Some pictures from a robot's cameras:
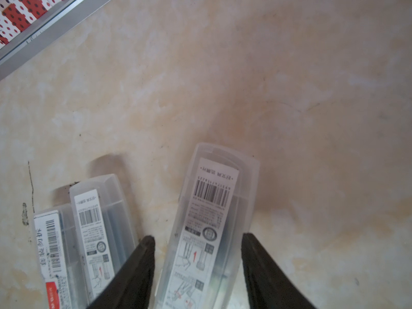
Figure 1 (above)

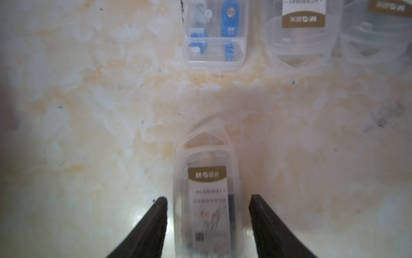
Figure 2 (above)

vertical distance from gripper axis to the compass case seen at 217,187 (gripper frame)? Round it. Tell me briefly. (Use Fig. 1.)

Target offset 2 cm up.

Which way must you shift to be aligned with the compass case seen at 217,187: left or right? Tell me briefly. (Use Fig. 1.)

Right, judging by the image.

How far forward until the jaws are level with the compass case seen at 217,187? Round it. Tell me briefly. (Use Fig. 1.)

Roughly 2 cm ahead of the tips.

